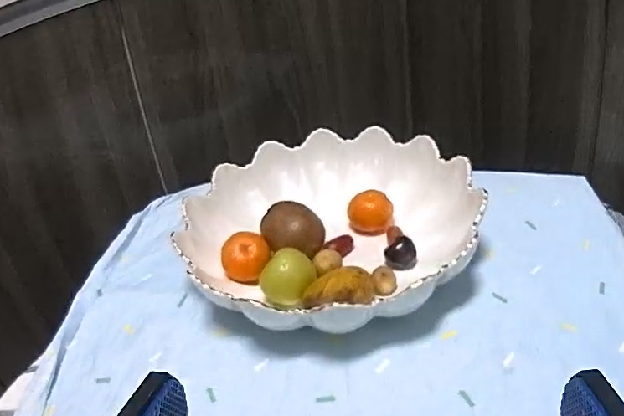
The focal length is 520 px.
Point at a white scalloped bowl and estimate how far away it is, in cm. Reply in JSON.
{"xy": [431, 192], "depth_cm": 52.1}
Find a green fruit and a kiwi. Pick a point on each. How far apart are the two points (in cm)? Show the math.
Green fruit: at (286, 277), depth ≈ 41.5 cm
Kiwi: at (290, 226), depth ≈ 46.3 cm
Difference across the image ≈ 4.2 cm
Depth difference = 46.3 − 41.5 = 4.8 cm
Total distance = √(difference across the image² + depth difference²) = √(4.2² + 4.8²) = 6.4 cm
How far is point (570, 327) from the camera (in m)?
0.39
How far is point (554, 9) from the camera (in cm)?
54.8
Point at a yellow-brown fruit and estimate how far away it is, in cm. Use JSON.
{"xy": [337, 285], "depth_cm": 39.1}
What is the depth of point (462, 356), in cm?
38.6
